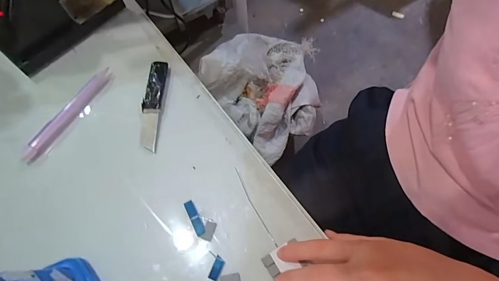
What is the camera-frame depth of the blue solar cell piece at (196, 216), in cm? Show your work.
Edges: (188, 201), (202, 235)
Physical span parallel to the image plane: about 3.8 cm
Span in the image = sqrt((202 - 188)^2 + (235 - 201)^2) = 37 px
Focal length: about 300 px
Depth = focal length * physical span / span in the image = 300 * 3.8 / 37 = 30.8 cm
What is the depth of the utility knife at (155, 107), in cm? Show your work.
Edges: (159, 61), (145, 148)
Physical span parallel to the image plane: about 10.7 cm
Span in the image = sqrt((159 - 145)^2 + (148 - 61)^2) = 88 px
Depth = focal length * physical span / span in the image = 300 * 10.7 / 88 = 36.5 cm
